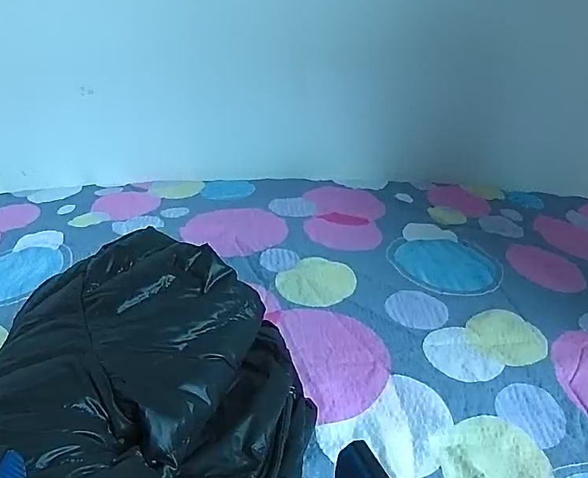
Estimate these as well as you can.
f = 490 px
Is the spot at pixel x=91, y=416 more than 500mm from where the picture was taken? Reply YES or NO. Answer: NO
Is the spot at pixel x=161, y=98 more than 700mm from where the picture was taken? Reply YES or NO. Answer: YES
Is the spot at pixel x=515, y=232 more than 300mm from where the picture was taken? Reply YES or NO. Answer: YES
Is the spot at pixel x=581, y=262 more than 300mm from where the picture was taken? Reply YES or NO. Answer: YES
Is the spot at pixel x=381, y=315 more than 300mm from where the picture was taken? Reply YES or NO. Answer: YES
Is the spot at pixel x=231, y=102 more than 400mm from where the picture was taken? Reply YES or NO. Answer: YES
